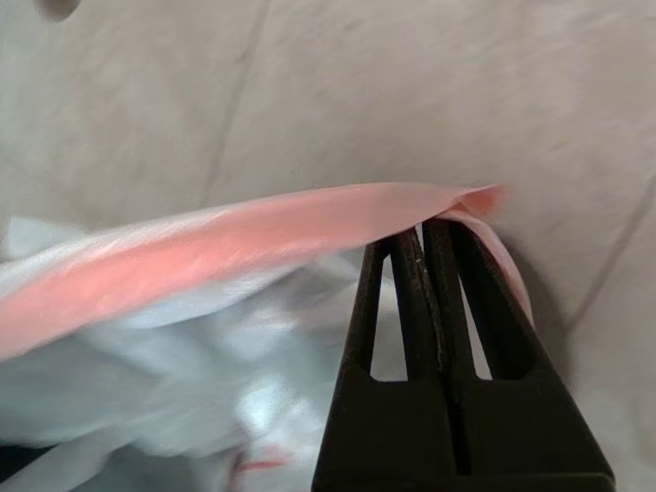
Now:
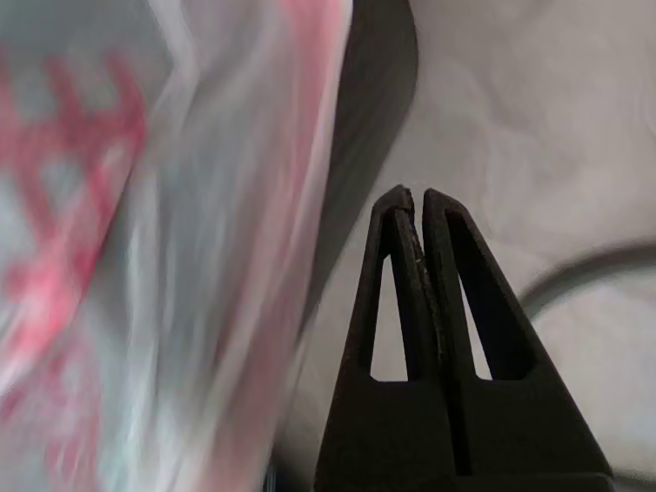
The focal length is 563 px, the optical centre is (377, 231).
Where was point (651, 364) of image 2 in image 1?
out of view
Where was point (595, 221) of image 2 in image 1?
out of view
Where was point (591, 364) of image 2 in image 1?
out of view
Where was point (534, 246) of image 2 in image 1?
out of view
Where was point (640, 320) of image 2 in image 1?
out of view
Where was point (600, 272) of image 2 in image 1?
out of view
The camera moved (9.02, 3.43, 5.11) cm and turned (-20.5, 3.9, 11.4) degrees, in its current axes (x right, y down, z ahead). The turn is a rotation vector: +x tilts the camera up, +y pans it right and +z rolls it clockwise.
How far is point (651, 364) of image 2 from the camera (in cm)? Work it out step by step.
Match in image 1: out of view, so can't triangulate
Depth by eye: about 41.5 cm
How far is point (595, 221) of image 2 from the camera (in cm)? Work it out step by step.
Match in image 1: out of view, so can't triangulate
Depth by eye: about 36.5 cm
